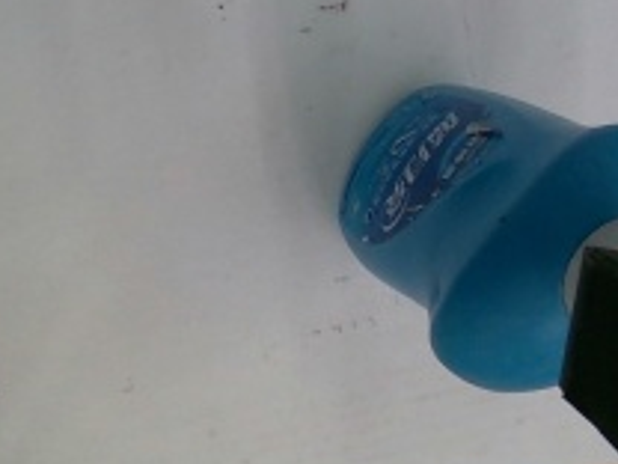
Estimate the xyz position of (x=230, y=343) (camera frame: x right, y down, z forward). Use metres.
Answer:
(-0.043, 0.060, 0.346)

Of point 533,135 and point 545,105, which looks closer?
point 533,135

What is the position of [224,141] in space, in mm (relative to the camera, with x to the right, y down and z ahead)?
(-42, -45, 317)

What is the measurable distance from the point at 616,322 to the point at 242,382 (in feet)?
0.912

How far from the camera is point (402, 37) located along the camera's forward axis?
317 mm

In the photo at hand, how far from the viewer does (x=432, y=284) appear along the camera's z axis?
0.681 feet

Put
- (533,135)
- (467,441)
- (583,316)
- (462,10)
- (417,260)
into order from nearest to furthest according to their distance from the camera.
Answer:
(583,316) < (533,135) < (417,260) < (462,10) < (467,441)

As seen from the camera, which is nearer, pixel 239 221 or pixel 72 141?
pixel 72 141

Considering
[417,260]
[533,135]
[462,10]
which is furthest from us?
[462,10]

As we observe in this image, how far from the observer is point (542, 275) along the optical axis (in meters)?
0.170

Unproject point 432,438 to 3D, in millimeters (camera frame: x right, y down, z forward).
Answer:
(68, 117, 378)

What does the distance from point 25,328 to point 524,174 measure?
0.262 m

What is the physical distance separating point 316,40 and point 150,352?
7.16 inches

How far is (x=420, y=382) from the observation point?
0.367 m

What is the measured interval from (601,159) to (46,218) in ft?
0.820

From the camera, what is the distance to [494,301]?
0.585ft

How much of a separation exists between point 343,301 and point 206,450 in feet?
0.378

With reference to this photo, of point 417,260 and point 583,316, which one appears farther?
point 417,260

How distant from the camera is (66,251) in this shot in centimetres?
32.0

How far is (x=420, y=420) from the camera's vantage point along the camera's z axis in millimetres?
373

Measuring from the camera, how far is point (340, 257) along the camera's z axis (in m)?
0.342

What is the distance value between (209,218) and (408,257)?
12.6cm

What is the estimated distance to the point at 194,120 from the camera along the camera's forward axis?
1.025 feet
